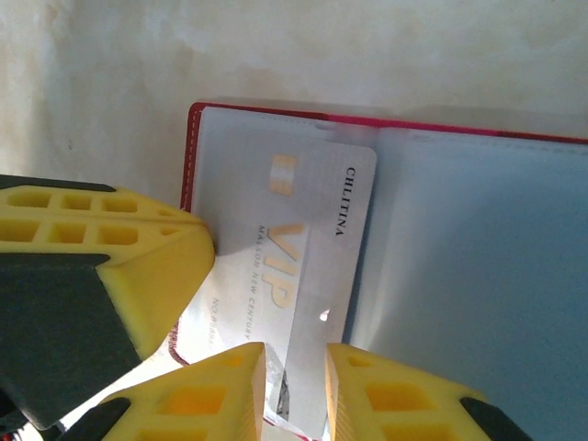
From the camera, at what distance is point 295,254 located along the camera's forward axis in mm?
107

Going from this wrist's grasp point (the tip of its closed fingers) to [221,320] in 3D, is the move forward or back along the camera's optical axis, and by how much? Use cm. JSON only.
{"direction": "forward", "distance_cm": 3.6}

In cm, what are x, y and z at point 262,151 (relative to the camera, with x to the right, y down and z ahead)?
(-1.0, -2.3, 11.2)

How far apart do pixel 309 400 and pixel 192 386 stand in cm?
5.3

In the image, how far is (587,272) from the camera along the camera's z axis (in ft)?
0.24

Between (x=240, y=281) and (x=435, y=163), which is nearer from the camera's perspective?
(x=435, y=163)

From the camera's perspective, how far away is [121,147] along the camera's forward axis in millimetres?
166

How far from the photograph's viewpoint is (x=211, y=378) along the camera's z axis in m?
0.07

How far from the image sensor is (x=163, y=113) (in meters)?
0.14

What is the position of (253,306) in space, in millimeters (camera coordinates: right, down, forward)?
(-14, 27, 119)

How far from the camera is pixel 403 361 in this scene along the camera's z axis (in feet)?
0.30

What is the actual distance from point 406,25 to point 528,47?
0.092 feet

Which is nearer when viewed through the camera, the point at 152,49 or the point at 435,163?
the point at 435,163

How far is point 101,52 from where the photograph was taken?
0.540 ft

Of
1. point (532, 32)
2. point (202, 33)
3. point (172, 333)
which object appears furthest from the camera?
point (172, 333)

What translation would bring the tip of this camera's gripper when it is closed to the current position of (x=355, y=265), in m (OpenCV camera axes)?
(0.016, -0.025, 0.003)

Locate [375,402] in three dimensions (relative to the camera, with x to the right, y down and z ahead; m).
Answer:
(0.016, 0.036, 0.072)

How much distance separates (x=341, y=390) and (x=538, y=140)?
67 millimetres

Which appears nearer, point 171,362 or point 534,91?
point 534,91

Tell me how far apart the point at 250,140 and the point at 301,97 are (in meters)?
0.02

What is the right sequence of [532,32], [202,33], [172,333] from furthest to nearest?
[172,333] > [202,33] > [532,32]

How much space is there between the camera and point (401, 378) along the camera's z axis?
71 mm

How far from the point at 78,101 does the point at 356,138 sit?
0.16 metres

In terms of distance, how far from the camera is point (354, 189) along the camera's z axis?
9.5 cm

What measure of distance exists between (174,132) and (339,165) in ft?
0.26

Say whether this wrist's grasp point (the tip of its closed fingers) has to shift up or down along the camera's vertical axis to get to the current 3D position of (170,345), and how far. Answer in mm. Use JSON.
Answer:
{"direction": "down", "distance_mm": 19}

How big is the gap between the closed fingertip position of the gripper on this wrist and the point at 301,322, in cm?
1.6
